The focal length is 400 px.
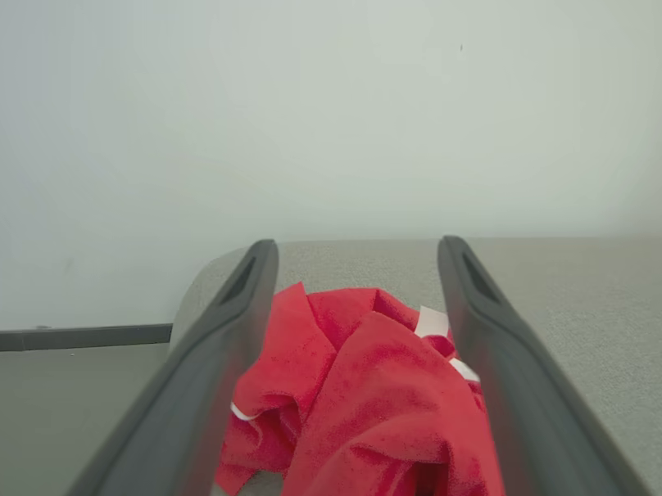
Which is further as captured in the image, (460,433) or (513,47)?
(513,47)

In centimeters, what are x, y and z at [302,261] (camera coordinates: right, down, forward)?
(-3.4, 1.6, 49.2)

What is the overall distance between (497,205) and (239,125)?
1.769 feet

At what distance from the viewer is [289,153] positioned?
0.678m

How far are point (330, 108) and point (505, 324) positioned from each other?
61.9 cm

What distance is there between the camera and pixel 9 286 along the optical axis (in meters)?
0.708

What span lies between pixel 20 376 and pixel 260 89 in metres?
0.664

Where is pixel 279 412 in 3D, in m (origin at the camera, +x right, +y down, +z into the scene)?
(-0.031, 0.098, 0.245)

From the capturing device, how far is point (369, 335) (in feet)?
0.735

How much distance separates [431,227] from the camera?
2.724 feet

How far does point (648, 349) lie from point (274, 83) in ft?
1.897

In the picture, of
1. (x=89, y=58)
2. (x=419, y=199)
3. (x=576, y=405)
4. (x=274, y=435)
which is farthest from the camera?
(x=419, y=199)

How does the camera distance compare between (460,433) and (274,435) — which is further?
(274,435)

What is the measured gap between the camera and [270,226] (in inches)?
29.64

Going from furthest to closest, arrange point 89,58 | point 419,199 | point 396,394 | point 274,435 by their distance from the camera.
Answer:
point 419,199 → point 89,58 → point 274,435 → point 396,394

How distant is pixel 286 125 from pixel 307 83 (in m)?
0.074

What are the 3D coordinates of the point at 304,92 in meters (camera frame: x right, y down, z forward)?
(-0.042, -0.244, 0.627)

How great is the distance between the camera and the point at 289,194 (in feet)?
2.369

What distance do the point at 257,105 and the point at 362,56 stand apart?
0.178m

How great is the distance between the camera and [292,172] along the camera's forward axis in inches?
27.51

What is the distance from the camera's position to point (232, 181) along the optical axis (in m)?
0.685

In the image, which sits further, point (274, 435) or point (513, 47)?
point (513, 47)

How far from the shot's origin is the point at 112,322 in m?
0.798
